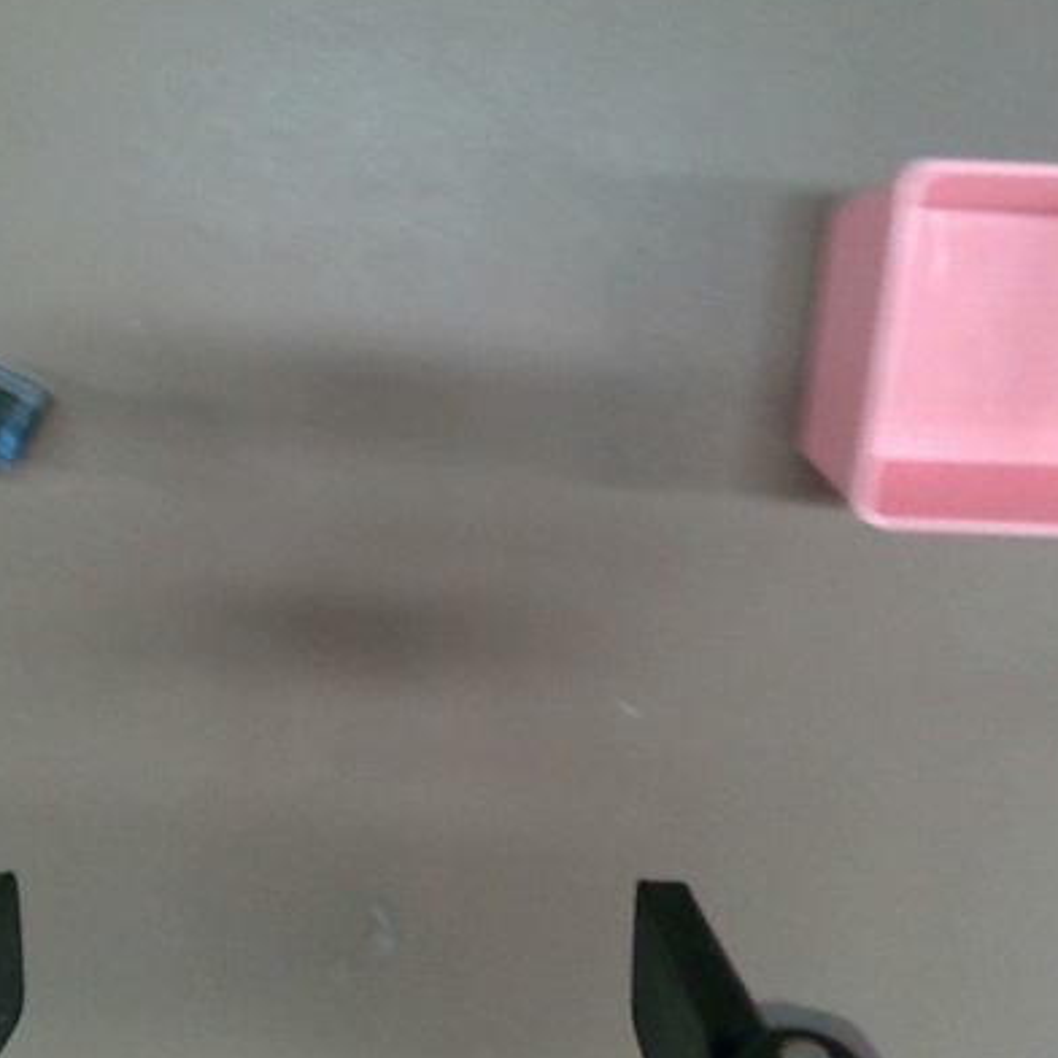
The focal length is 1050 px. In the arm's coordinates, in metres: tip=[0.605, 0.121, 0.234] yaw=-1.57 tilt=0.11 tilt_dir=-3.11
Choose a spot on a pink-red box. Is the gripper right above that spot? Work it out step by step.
Pink-red box: pixel (1045, 346)
Where the gripper would land: (368, 543)
Offset right in the image ≈ 0.249 m
Offset up in the image ≈ 0.071 m
Image right, in the arm's axes = (cos(yaw), sin(yaw)) = (cos(-1.57), sin(-1.57)) = (0.001, -1.000)
Image up, in the arm's axes = (-sin(yaw), cos(yaw)) = (1.000, 0.001)
Move = offset right × image right + offset up × image up = 0.249 × (0.001, -1.000) + 0.071 × (1.000, 0.001) = (0.071, -0.249) m
Goal = tip + move = (0.605, 0.121) + (0.071, -0.249) = (0.676, -0.128) m
Length of the move = √(0.071² + (-0.249)²) = 0.259 m
Lined up (within 0.02 m)? 0.259 ≥ 0.02, so no
